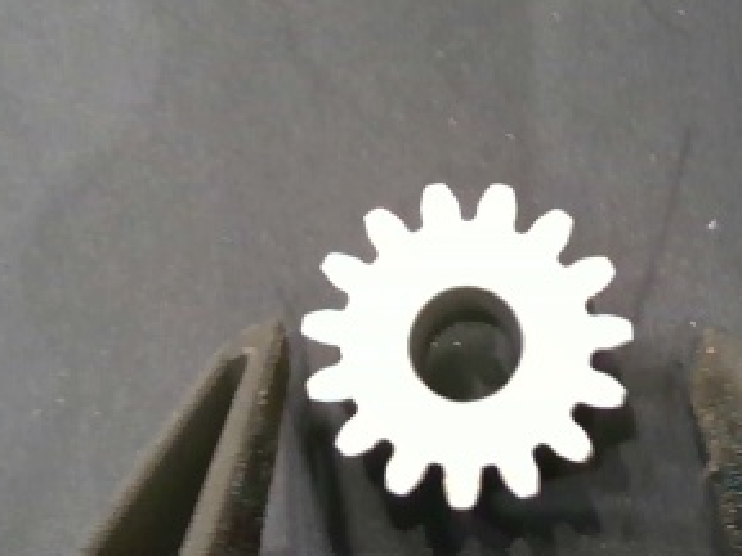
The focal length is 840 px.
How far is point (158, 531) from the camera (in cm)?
8.8
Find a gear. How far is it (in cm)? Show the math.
Position in the image: (457, 271)
Opposite edges: (460, 508), (471, 220)
Apparent size = √((471 − 460)² + (508 − 220)²) = 288 px
True size ≈ 3.8 cm
Depth = focal length × true size ÷ apparent size = 840 × 3.8 ÷ 288 = 11.1 cm
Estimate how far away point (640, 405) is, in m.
0.131
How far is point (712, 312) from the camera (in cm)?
13.1
